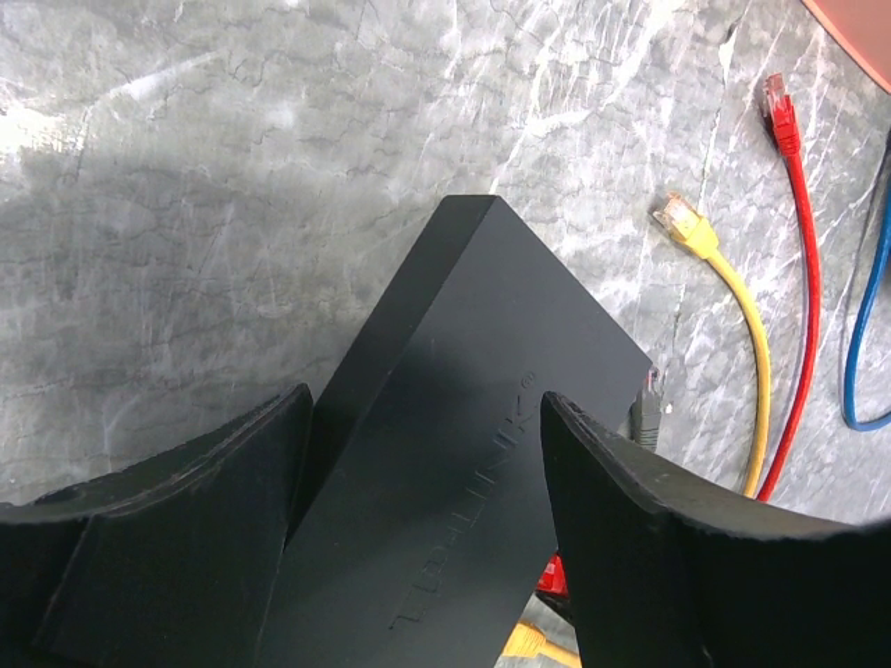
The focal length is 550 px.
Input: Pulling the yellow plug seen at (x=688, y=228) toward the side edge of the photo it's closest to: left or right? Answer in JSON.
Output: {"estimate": "right"}
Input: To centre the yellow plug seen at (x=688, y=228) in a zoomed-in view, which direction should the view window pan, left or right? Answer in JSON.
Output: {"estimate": "right"}
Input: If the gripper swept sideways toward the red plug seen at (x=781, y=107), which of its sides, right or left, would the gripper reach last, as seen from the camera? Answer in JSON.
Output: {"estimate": "right"}
